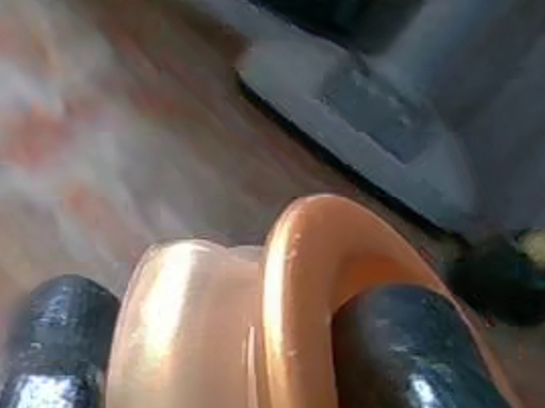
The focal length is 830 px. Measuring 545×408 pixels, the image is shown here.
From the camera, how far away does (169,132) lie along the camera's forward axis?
525mm

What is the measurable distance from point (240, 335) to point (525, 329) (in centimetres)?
62.5

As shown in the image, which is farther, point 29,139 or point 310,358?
point 29,139

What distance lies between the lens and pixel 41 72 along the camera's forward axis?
1.573 ft

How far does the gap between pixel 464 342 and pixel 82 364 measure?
38 millimetres

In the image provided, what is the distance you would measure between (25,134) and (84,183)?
0.039 meters

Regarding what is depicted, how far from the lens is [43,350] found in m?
0.077

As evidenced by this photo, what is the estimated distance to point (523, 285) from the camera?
25.17 inches

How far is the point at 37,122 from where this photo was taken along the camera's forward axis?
42.0cm

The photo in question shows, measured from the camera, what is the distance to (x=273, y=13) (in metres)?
1.032

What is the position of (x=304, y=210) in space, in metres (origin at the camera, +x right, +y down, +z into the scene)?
(0.003, 0.001, 0.100)

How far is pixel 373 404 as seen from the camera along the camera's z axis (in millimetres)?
75

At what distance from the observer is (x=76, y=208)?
0.372m

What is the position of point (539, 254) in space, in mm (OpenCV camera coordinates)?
(201, 40, 657)

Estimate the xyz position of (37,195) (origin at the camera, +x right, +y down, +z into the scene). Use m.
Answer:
(-0.105, -0.004, 0.360)

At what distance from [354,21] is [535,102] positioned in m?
0.266

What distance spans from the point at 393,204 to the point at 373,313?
63.3cm

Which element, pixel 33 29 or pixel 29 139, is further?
pixel 33 29

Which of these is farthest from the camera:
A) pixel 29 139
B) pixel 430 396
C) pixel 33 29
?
pixel 33 29

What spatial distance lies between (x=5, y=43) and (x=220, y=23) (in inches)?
17.64

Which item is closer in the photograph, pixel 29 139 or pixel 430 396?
pixel 430 396

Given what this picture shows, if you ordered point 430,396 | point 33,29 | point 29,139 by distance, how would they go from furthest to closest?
point 33,29 > point 29,139 > point 430,396

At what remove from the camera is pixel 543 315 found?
2.205 feet
